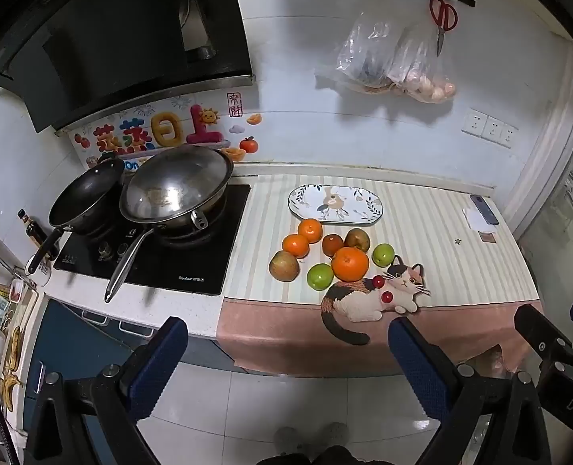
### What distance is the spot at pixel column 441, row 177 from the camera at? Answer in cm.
Approximately 75.7 centimeters.

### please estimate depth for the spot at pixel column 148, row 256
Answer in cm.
Approximately 59.6 centimeters.

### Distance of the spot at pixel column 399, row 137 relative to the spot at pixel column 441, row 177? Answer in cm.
Approximately 25.0 centimeters.

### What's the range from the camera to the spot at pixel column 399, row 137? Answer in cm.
Approximately 67.5 centimeters.

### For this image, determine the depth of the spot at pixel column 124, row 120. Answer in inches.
Approximately 26.0 inches.

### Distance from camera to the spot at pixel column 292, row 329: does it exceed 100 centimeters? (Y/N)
N.

